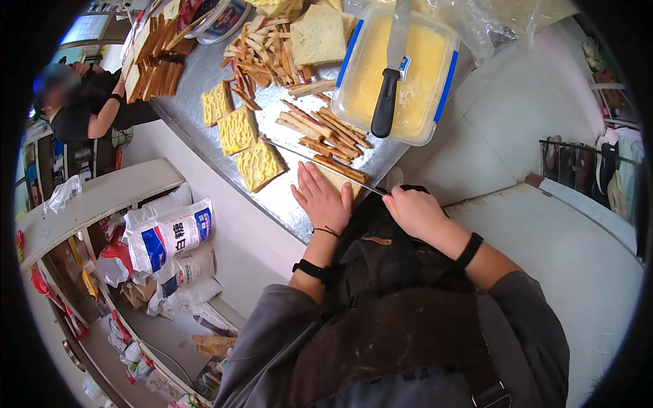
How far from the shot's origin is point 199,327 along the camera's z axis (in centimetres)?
190.6

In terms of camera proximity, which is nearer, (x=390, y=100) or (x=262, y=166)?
(x=390, y=100)

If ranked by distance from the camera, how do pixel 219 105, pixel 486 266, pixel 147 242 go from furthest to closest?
pixel 147 242 > pixel 219 105 > pixel 486 266

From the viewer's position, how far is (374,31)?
255mm

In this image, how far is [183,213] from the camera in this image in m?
1.279

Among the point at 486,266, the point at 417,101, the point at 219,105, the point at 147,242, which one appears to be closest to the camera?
the point at 486,266

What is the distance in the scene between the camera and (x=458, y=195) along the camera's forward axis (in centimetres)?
112.3

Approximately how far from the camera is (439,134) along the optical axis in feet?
3.327

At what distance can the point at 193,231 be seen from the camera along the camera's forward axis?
1.366m

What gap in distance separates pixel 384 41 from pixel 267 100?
29.4 centimetres

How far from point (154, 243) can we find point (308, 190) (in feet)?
4.260

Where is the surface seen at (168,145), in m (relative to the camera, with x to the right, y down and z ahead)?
(-1.615, -0.644, 1.523)

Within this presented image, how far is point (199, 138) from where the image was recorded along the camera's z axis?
1.612ft

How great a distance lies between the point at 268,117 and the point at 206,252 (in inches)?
65.98

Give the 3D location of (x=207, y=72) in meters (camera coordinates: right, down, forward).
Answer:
(-0.356, -0.393, 0.422)

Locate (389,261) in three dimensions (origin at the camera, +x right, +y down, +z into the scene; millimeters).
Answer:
(100, 88, 346)

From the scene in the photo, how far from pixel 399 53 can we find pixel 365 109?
11.9 cm

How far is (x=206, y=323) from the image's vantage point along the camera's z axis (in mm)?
1900

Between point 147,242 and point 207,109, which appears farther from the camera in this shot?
point 147,242

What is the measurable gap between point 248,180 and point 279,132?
5.35 inches

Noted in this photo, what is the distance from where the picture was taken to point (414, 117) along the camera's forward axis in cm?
29.8

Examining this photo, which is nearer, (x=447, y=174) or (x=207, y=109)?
(x=207, y=109)

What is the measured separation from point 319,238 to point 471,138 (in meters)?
1.125
